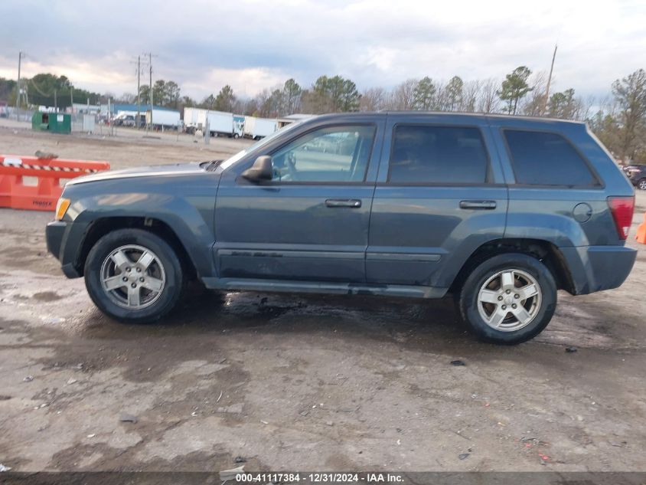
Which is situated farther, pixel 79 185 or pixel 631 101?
pixel 631 101

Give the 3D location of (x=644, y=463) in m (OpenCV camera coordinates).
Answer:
(1.81, 1.25, 3.01)

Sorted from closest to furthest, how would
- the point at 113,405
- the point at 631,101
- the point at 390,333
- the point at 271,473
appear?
the point at 271,473, the point at 113,405, the point at 390,333, the point at 631,101

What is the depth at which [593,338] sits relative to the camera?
4.99m

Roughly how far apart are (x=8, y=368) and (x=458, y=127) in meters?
3.94

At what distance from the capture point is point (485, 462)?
2943mm

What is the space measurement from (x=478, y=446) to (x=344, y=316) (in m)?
2.25

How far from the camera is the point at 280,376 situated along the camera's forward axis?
384cm

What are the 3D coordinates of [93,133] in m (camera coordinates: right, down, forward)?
(-22.08, -10.47, 51.48)

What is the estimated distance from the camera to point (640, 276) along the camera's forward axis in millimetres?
7481

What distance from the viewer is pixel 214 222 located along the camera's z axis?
4.45 m

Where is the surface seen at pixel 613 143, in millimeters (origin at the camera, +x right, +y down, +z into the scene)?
(22358, -7601, 41109)

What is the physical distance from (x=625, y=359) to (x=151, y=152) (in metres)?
29.1

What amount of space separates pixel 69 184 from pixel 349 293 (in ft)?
8.74

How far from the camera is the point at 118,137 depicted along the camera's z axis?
156 ft

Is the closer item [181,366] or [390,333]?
[181,366]

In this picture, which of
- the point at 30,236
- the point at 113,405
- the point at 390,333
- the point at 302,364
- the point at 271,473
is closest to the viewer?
the point at 271,473

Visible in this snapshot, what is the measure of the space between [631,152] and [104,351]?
153 ft

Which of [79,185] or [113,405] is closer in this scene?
[113,405]

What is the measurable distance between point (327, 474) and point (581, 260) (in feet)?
9.37

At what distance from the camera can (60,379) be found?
3.69 metres

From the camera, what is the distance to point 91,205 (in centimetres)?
453

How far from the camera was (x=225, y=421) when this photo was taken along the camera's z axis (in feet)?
10.6
